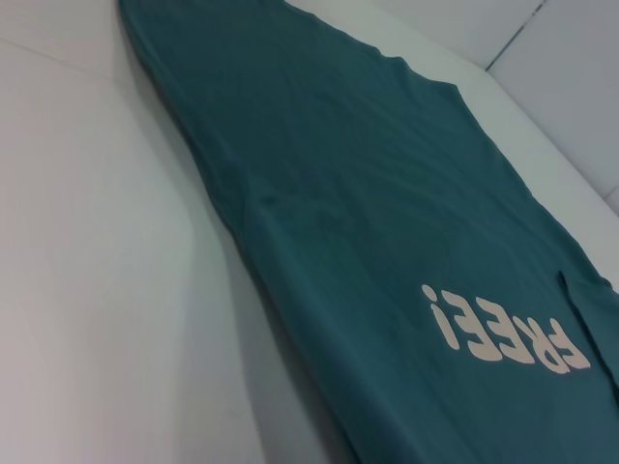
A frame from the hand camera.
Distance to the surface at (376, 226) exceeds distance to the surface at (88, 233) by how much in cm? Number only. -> 16.1
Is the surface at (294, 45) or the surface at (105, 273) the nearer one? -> surface at (105, 273)
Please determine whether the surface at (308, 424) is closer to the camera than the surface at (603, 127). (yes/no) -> yes
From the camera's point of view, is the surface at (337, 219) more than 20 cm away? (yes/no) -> yes
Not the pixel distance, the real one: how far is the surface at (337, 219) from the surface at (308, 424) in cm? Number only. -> 17.0
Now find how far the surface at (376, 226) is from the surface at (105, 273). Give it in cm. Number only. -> 22.1
